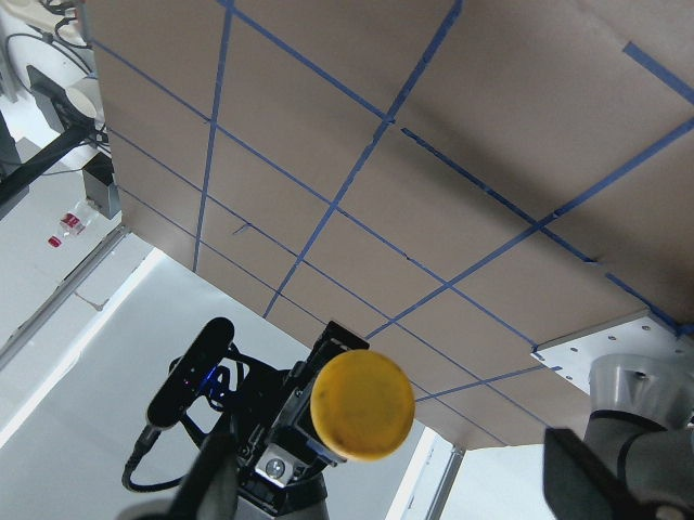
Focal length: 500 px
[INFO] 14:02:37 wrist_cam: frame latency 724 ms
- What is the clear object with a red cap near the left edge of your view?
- A plastic bottle
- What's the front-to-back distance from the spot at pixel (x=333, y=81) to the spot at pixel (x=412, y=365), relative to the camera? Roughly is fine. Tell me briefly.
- 59 centimetres.
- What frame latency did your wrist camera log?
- 724 ms
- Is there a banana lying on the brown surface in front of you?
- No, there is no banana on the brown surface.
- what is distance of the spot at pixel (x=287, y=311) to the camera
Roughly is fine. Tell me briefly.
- 134 centimetres, roughly.
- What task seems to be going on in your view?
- It isn't clear, but a robot arm with a round yellow end is held near a brown surface marked with a grid of blue tape.
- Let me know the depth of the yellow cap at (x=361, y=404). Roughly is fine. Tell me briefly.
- Approximately 17 centimetres.
